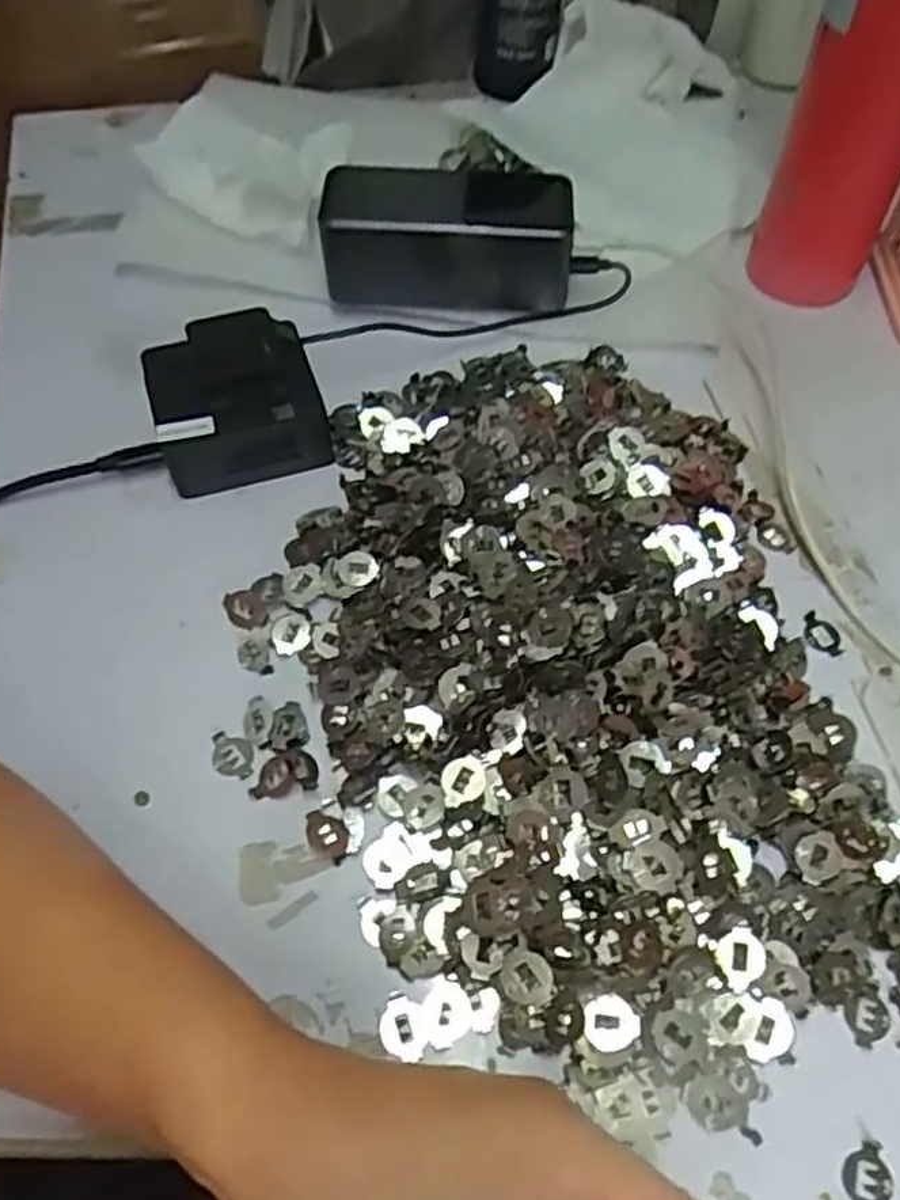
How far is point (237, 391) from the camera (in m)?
0.391
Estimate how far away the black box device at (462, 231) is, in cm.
45.8
